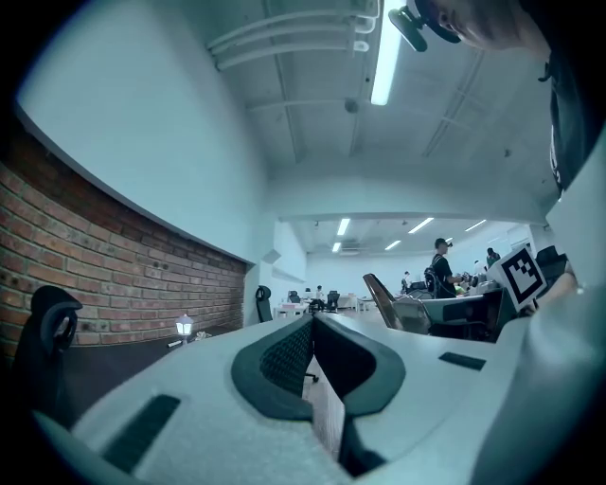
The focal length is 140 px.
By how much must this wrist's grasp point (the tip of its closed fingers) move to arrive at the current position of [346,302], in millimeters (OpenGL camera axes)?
(1596, -2422, -5442)

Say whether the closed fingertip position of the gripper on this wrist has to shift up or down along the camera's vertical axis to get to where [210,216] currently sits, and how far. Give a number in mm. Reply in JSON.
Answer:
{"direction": "up", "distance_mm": 255}

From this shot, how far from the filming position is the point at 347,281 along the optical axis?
4.979m

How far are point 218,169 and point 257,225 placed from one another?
35.32 inches

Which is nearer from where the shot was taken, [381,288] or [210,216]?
[381,288]

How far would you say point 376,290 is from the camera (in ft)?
0.682

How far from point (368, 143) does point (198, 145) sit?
2.530 meters

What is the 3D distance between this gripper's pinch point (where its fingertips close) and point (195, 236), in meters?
1.037

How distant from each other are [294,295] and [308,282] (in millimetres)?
1303

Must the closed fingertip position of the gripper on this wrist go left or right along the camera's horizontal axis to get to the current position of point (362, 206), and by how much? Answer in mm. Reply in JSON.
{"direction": "right", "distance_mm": 790}

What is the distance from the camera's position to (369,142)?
82.11 inches

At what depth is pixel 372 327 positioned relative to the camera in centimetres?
7.8

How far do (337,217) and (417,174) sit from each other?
5.652 feet

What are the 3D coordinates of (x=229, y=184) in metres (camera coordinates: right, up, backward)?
(-0.725, 0.549, -1.190)

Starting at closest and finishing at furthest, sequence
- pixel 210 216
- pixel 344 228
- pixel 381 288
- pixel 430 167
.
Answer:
pixel 381 288 < pixel 210 216 < pixel 430 167 < pixel 344 228

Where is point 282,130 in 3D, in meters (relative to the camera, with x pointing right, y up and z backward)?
(-0.343, 1.579, -1.688)

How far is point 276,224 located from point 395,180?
2041 millimetres

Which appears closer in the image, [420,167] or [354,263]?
[420,167]

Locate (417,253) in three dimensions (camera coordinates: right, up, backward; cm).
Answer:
(436.8, -42.2, -487.9)

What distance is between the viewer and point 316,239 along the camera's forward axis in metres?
5.094

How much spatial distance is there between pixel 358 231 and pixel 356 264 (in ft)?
4.340

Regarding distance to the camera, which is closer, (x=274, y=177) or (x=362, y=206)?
(x=362, y=206)

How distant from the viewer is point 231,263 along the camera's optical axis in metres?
1.432

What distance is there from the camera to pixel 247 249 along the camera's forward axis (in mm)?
1547

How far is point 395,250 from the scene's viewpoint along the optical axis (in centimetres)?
497.5

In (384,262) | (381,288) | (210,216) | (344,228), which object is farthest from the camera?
(384,262)

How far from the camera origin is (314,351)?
0.317 feet
